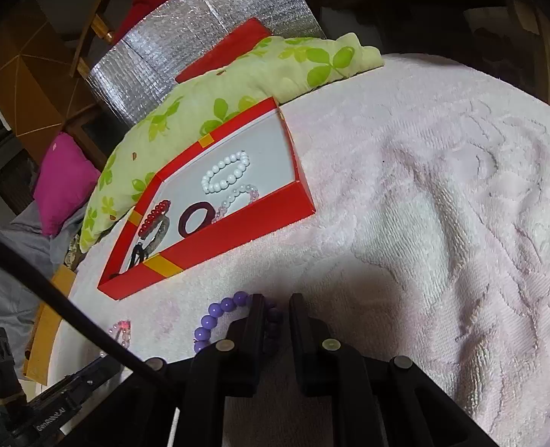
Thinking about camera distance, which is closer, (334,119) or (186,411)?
(186,411)

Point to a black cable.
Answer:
[62,307]

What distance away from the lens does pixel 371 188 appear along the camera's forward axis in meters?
0.154

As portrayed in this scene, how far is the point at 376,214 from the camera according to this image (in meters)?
0.135

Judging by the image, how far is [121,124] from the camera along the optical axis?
903 millimetres

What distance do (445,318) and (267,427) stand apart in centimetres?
9.6

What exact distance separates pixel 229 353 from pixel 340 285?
68 millimetres

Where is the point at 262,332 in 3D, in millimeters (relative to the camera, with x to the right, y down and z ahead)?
(-5, 45, 89)

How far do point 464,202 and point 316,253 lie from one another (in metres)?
0.096

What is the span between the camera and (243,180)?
9.41 inches

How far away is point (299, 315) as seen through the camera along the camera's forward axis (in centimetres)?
9.6

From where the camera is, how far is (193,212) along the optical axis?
0.244 meters

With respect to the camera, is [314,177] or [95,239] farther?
[95,239]

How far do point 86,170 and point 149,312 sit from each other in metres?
0.836

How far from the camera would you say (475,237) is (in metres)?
0.084

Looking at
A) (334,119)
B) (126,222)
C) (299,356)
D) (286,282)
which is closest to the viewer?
(299,356)

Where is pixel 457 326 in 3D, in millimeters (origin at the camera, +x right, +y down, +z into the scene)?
(77, 42, 68)

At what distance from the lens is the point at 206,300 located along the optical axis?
6.17 inches
